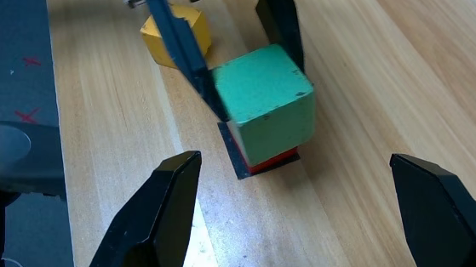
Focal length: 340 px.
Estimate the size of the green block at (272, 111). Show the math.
Actual span ≈ 5.6 cm
Endpoints: (246, 54), (290, 148)
Span in the image = √((290 - 246)² + (148 - 54)²) = 104 px
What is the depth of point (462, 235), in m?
0.083
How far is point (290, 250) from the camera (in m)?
0.222
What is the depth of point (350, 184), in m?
0.242
